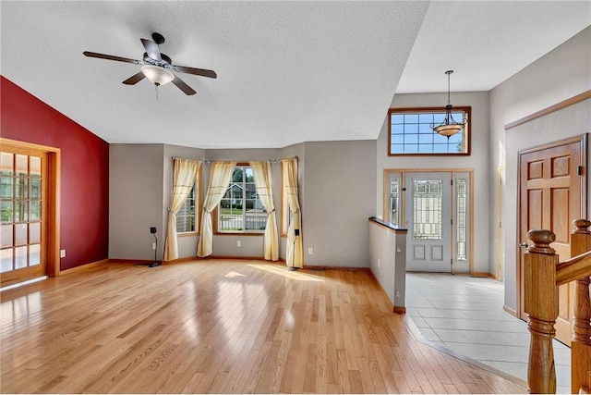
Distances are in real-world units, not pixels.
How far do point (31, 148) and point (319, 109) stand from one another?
443 cm

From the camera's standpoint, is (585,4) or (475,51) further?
(475,51)

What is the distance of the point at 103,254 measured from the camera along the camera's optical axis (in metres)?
5.41

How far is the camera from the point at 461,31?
333 centimetres

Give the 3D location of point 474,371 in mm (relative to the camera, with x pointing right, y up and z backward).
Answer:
(1392, -1352, -2109)

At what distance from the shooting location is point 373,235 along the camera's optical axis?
4.64 m

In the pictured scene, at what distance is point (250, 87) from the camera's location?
375 centimetres

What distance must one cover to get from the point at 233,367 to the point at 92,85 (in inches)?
163

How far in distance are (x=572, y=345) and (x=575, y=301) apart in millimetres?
165

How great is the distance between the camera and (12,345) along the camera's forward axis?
238 centimetres

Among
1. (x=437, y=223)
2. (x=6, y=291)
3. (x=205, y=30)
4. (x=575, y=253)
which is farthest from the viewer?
(x=437, y=223)

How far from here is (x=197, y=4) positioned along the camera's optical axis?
2.57 m

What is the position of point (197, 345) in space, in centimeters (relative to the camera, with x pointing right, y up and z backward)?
(-87, -131, -240)

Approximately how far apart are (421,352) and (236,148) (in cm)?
483

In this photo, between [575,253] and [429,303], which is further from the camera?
[429,303]

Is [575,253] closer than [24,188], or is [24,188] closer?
[575,253]

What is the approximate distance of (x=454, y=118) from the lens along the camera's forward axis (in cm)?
539

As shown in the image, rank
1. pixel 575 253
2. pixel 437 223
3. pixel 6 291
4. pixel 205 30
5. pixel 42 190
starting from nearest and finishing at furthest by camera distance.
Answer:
pixel 575 253
pixel 205 30
pixel 6 291
pixel 42 190
pixel 437 223

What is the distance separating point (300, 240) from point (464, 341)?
9.67 feet

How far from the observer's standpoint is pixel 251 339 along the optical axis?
251 centimetres

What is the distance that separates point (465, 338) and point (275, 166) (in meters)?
4.28

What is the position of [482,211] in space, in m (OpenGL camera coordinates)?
(3.64, -0.27, -5.27)

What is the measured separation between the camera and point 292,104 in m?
4.10
